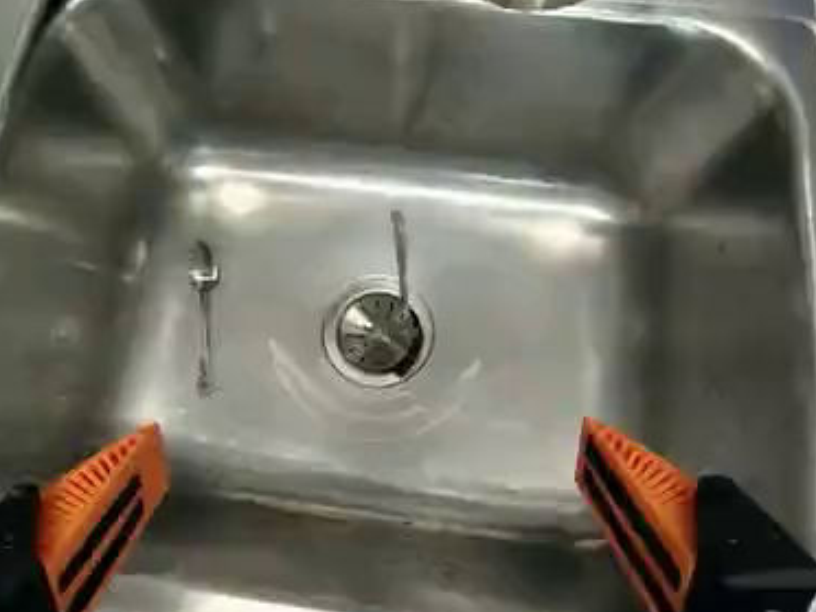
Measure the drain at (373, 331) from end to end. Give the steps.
True size ~ 10.7 cm
Edges: (337, 305), (421, 365)
Apparent size = sqrt((421 - 337)**2 + (365 - 305)**2) = 103 px
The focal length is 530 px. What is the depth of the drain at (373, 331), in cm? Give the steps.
Distance = focal length * true size / apparent size = 530 * 10.7 / 103 = 55.1 cm
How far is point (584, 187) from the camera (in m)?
0.534
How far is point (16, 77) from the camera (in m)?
0.349
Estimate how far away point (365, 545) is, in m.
0.399
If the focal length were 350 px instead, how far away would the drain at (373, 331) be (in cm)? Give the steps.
Distance = focal length * true size / apparent size = 350 * 10.7 / 103 = 36.4 cm
